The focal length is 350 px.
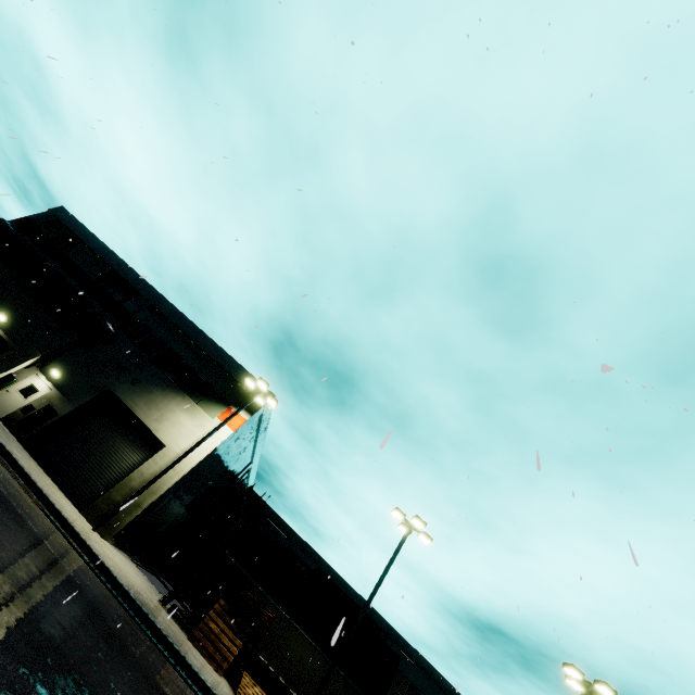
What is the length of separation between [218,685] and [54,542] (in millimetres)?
7453

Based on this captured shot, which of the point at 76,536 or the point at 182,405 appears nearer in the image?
the point at 76,536

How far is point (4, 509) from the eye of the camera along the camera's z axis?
763 centimetres

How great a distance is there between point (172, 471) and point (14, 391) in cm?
969

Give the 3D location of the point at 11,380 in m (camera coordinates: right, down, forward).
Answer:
(-18.24, 1.80, 18.86)

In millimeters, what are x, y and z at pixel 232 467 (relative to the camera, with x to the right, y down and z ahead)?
(-8881, 9302, 26938)

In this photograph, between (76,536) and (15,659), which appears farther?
(76,536)

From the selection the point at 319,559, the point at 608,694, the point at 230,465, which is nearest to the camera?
the point at 608,694

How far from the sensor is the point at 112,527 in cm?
1634

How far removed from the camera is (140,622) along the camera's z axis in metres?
10.1

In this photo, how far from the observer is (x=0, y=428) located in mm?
14844

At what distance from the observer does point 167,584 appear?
3003 cm

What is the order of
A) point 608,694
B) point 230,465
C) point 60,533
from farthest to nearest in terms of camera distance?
1. point 230,465
2. point 608,694
3. point 60,533

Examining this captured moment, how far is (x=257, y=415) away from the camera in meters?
22.4

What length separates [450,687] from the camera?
111ft

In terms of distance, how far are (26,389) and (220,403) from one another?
1012 cm

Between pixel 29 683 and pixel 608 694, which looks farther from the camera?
pixel 608 694

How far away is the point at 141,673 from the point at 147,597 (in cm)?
770

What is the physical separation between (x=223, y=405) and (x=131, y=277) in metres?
12.1

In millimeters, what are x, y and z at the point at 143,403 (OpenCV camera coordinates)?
(-11893, 3267, 20297)

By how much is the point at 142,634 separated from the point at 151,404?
1305cm

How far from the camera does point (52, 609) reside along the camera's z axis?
18.5 feet

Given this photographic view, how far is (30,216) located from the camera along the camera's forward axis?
1013 inches
